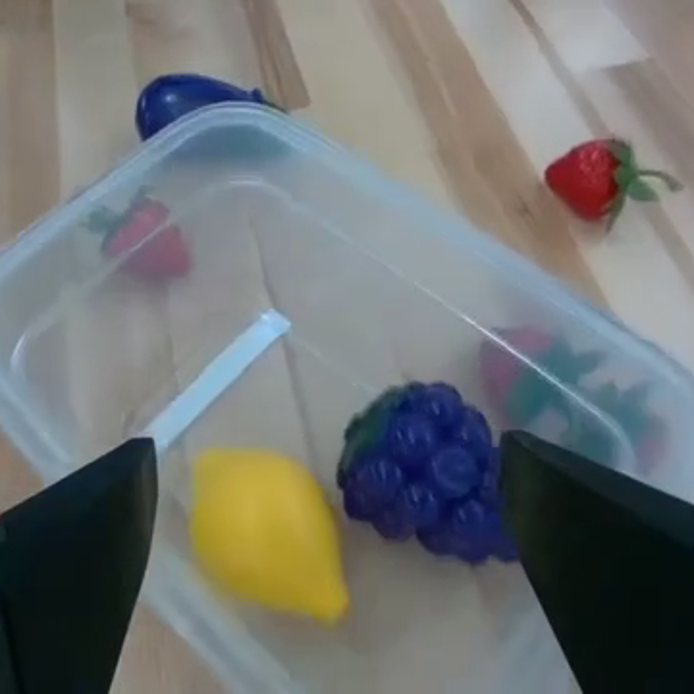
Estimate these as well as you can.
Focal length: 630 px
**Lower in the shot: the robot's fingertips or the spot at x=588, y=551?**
The spot at x=588, y=551.

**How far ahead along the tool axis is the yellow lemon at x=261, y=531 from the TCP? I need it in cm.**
5.6 cm.

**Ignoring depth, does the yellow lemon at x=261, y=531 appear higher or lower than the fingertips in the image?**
Lower.

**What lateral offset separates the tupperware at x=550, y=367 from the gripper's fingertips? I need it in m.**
0.068 m to the right.

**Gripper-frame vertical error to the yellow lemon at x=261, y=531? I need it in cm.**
5.5 cm down.

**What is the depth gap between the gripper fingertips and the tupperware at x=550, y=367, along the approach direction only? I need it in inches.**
2.5 in.

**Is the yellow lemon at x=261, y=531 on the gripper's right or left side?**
Left.

